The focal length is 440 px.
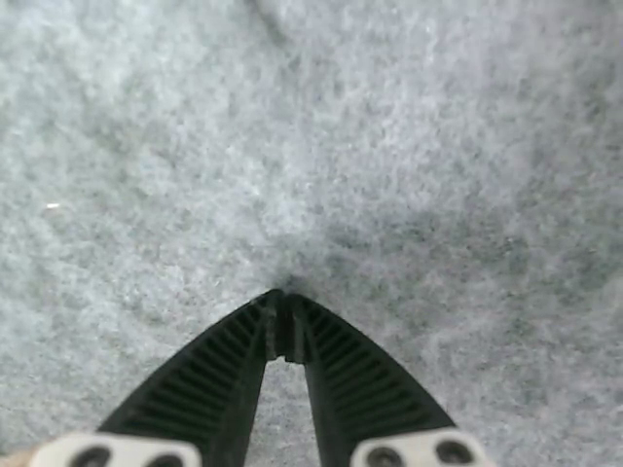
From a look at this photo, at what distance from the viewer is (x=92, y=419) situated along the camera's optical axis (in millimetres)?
144

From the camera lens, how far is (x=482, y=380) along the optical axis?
132mm

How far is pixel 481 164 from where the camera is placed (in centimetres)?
10.8

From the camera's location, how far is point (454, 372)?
0.131 metres

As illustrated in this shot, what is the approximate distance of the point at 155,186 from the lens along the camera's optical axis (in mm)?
112

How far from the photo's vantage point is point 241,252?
0.118 meters

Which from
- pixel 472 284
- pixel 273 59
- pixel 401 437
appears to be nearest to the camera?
pixel 401 437

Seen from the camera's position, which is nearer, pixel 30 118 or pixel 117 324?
pixel 30 118

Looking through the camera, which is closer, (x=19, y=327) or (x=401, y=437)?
(x=401, y=437)

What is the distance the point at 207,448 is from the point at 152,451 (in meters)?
0.010

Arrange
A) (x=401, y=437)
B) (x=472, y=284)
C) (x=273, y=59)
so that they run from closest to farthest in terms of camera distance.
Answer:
(x=401, y=437)
(x=273, y=59)
(x=472, y=284)

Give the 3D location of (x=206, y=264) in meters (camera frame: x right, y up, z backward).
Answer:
(-0.027, -0.009, -0.120)

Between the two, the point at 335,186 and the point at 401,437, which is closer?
the point at 401,437

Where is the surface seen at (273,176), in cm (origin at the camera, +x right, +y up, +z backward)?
(-0.9, 1.3, -11.0)

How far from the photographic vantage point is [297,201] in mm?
112

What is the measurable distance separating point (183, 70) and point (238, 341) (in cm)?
6.3

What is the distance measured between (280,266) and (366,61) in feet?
0.182

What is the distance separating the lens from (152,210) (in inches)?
4.51

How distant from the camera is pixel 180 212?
11.5 cm

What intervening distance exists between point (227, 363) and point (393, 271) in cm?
5.0

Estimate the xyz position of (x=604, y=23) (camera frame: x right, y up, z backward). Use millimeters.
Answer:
(64, 45, -95)

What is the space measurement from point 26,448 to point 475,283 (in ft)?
0.508
